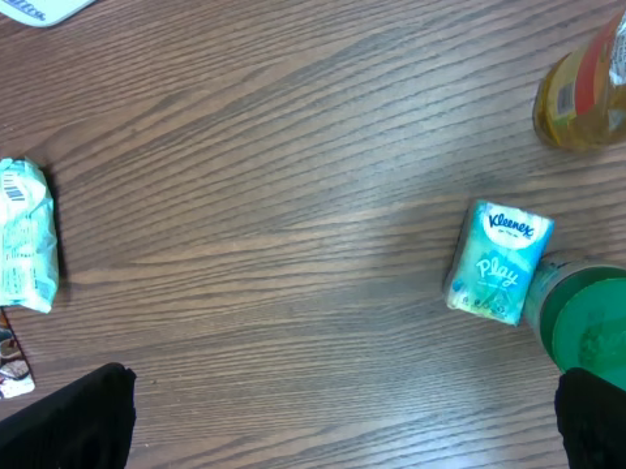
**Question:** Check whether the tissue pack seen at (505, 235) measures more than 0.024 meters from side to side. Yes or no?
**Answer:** Yes.

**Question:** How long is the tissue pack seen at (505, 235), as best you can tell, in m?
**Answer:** 0.073 meters.

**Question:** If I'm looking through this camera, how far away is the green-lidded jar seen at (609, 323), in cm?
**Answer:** 21.4 centimeters.

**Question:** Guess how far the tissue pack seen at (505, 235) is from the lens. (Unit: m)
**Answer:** 0.265 meters.

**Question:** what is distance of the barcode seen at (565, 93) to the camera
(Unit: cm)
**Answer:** 22.5 centimeters.

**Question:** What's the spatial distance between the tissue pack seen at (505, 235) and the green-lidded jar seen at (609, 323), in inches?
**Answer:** 3.0 inches.

